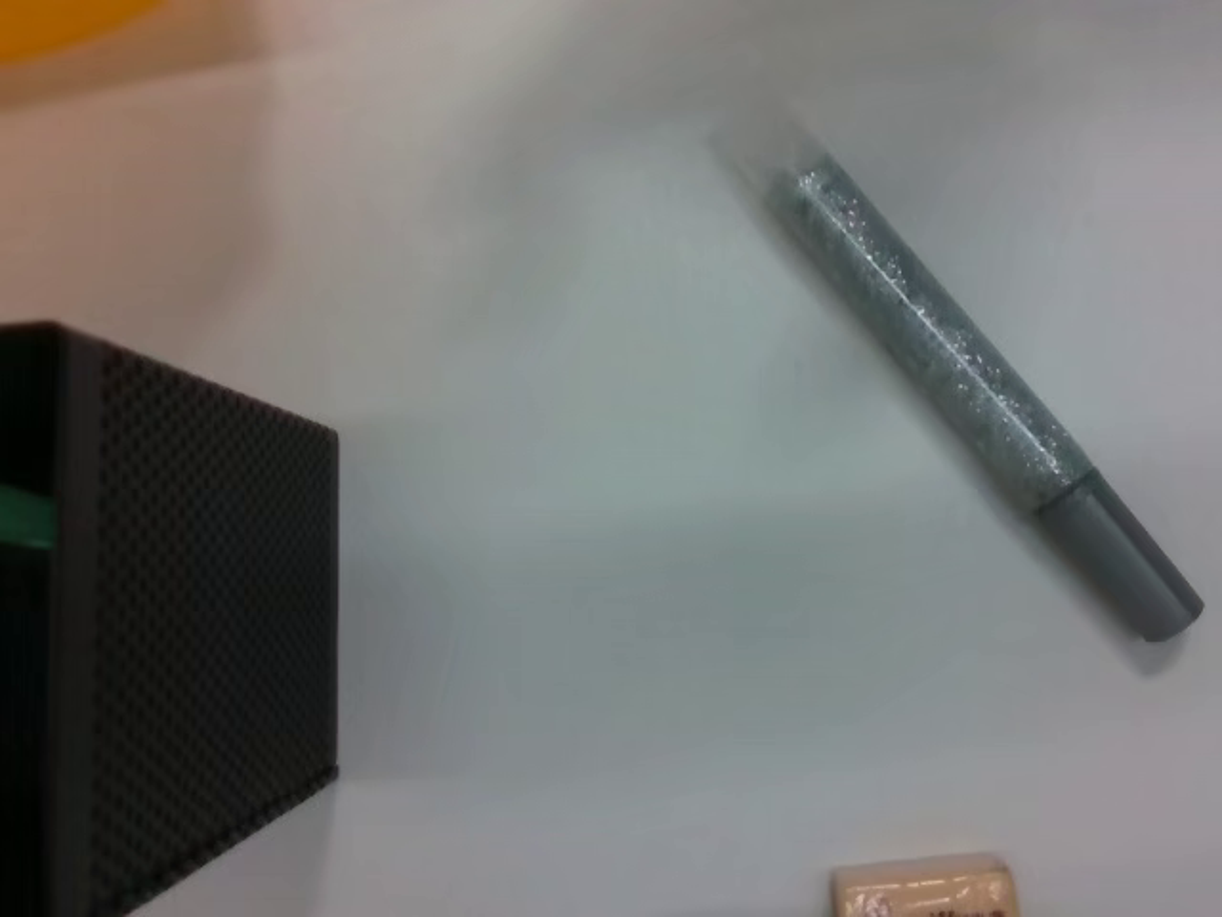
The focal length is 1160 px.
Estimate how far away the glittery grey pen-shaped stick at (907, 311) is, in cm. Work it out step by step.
Actual size: about 13.1 cm
Endpoints: (741, 111), (1177, 635)
Apparent size = sqrt((1177 - 741)^2 + (635 - 111)^2) = 682 px
Depth = focal length * actual size / apparent size = 1160 * 13.1 / 682 = 22.3 cm
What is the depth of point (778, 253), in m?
0.236
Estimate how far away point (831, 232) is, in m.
0.226
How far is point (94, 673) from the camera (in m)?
0.132
